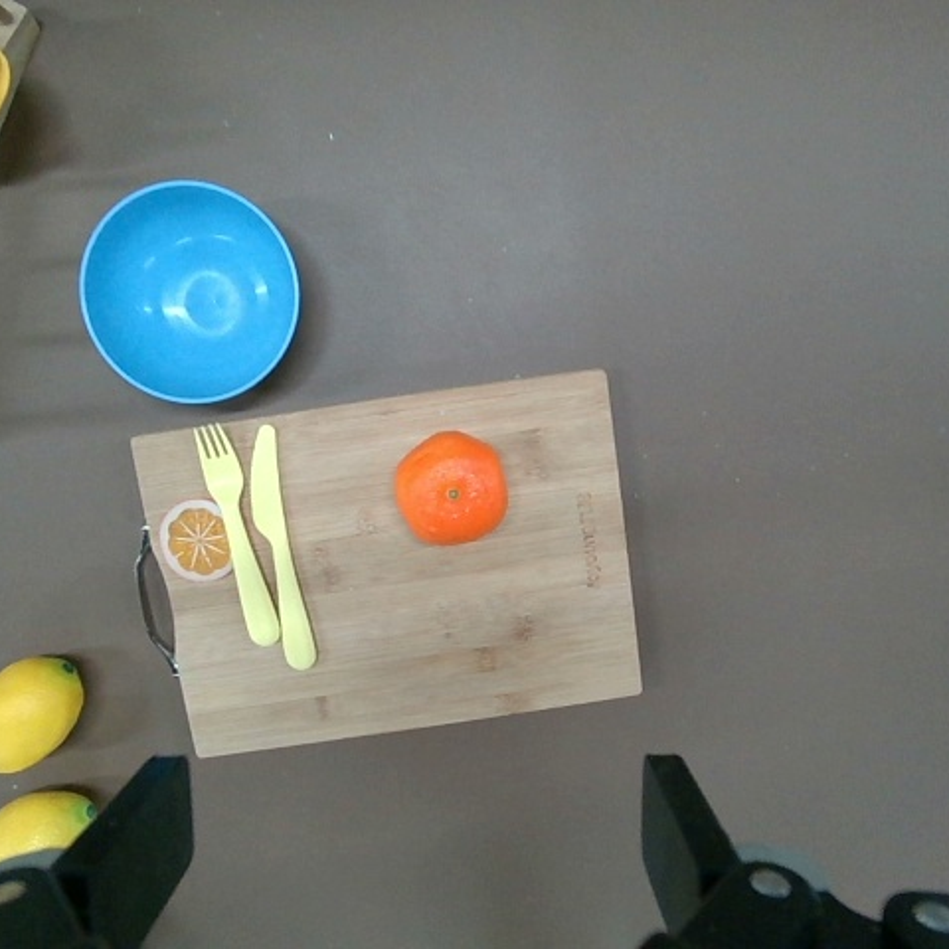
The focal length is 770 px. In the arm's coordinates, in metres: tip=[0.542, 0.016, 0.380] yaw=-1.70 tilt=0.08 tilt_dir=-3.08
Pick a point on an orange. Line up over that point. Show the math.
Orange: pixel (449, 483)
Spot straight below the gripper: (442, 498)
Error right in the picture ~ 0.005 m
Error up in the picture ~ 0.009 m
Picture right, in the arm's axes = (cos(yaw), sin(yaw)) = (cos(-1.70), sin(-1.70)) = (-0.129, -0.992)
Picture up, in the arm's axes = (-sin(yaw), cos(yaw)) = (0.992, -0.129)
Move = error right * picture right + error up * picture up = 0.005 * (-0.129, -0.992) + 0.009 * (0.992, -0.129) = (0.008, -0.006) m
Target = tip + move = (0.542, 0.016) + (0.008, -0.006) = (0.550, 0.010) m
Length of the move = sqrt(0.008**2 + (-0.006)**2) = 0.010 m
Lined up to begin with (within 0.02 m)? 0.010 < 0.02, so yes
